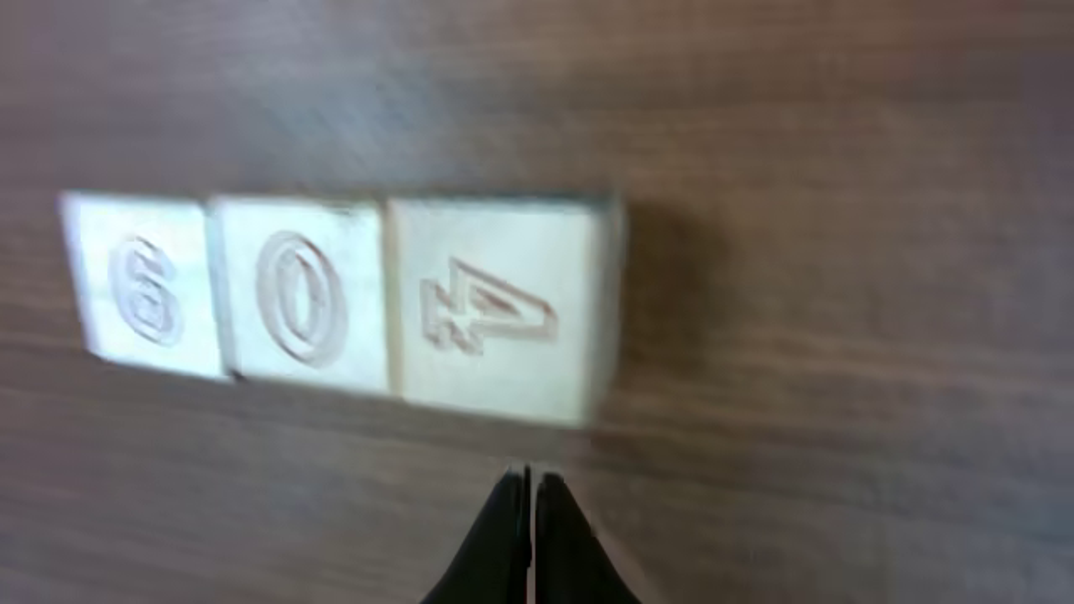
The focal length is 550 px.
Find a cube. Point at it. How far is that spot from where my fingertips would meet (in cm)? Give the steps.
Where the fingertips would meet: pixel (530, 500), depth ≈ 9.5 cm
Cube: pixel (136, 235), depth ≈ 8.9 cm
Forward = object depth - fingertip depth = 8.9 - 9.5 = -0.6 cm
Right of the fingertips ≈ -6.5 cm
Down from the fingertips ≈ -4.5 cm
Total distance = sqrt(forward^2 + right^2 + down^2) = sqrt((-0.6)^2 + (-6.5)^2 + (-4.5)^2) = 7.9 cm
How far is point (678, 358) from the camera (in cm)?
10.0
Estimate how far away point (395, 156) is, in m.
0.11
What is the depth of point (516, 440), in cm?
11.4
